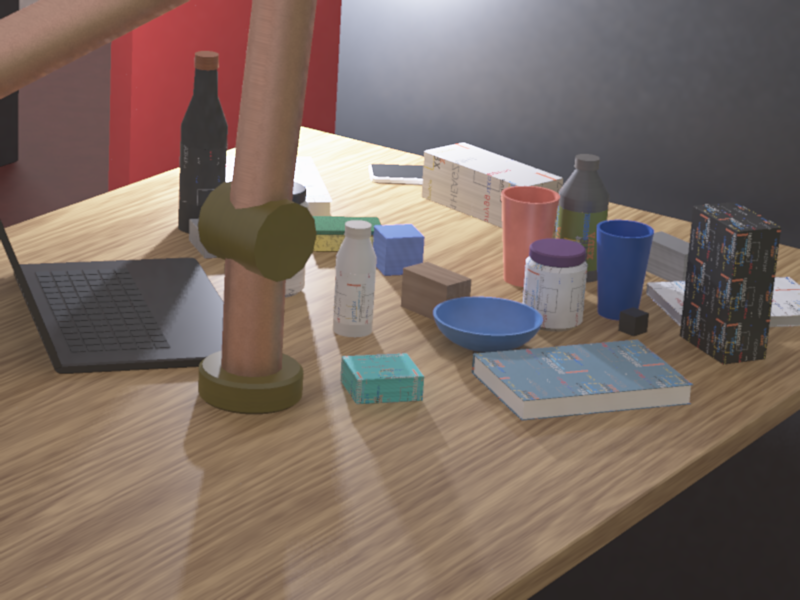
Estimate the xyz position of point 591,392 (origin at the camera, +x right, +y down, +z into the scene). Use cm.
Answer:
(20.7, 10.0, 269.3)

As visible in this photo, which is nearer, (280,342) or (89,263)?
(280,342)

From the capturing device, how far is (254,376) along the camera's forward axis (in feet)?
8.68

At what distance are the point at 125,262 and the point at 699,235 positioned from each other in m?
0.70

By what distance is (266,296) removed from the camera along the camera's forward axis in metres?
2.62

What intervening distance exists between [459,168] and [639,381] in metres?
0.67

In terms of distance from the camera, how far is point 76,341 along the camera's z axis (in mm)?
2774

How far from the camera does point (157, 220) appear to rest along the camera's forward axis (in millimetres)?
3228

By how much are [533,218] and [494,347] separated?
0.27 meters

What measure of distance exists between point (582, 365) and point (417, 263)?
1.262 feet

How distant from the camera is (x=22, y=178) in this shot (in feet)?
18.54

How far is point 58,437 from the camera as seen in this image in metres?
2.55

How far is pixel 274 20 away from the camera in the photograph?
253.0 cm

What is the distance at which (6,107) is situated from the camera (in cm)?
568.5

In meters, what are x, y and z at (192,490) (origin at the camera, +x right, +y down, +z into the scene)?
(-0.205, 0.188, 2.451)

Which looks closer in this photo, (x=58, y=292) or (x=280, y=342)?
(x=280, y=342)

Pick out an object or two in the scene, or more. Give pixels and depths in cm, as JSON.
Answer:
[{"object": "bottle", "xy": [201, 141], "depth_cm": 314.0}, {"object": "box", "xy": [729, 282], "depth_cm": 282.9}]

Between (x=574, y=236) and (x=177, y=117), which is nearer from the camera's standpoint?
(x=574, y=236)
